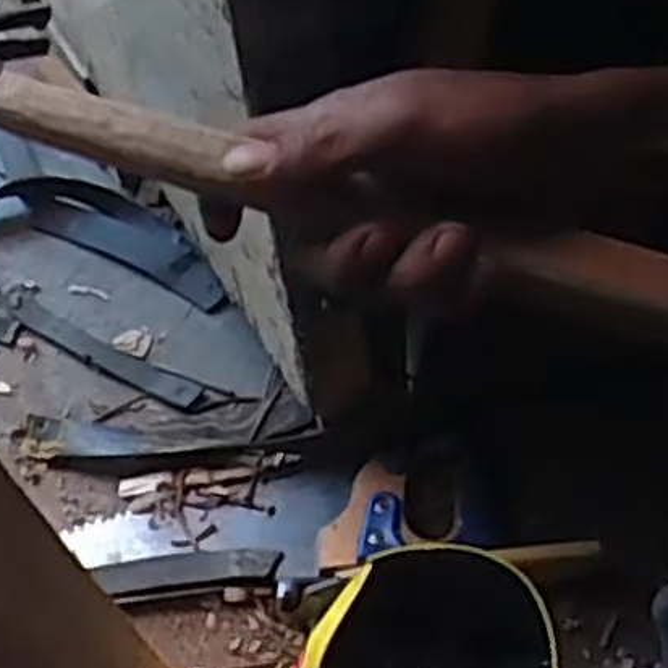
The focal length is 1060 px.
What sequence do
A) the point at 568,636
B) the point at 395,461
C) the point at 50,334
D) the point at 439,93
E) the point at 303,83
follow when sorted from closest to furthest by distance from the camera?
the point at 439,93
the point at 303,83
the point at 568,636
the point at 395,461
the point at 50,334

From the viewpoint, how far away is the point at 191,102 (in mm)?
1018

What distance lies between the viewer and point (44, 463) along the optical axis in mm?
805

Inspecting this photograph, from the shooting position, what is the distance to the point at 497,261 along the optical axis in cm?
37.5

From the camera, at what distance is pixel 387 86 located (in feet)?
1.195

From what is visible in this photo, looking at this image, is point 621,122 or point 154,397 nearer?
point 621,122

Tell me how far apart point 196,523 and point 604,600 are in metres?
0.288

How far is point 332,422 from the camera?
2.530ft

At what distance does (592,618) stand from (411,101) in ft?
1.556

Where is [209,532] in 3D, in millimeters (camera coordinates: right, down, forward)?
(-89, 142, 760)

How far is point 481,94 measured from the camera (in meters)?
0.366

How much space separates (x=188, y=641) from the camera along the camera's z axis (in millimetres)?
723

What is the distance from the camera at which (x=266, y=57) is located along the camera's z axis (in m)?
0.510

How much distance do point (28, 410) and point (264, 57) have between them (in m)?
0.436

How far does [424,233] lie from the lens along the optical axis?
368mm

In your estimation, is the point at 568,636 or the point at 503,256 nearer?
the point at 503,256

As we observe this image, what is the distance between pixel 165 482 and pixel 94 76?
43.6cm

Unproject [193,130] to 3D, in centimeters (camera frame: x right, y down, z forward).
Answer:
(-5.2, -7.5, 38.6)

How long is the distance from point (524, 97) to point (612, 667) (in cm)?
46.1

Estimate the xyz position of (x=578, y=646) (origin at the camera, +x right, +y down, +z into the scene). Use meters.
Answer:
(0.160, 0.205, 0.708)

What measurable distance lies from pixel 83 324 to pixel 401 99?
22.88 inches

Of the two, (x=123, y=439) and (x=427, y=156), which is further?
(x=123, y=439)

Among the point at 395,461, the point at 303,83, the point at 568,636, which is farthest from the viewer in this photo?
the point at 395,461
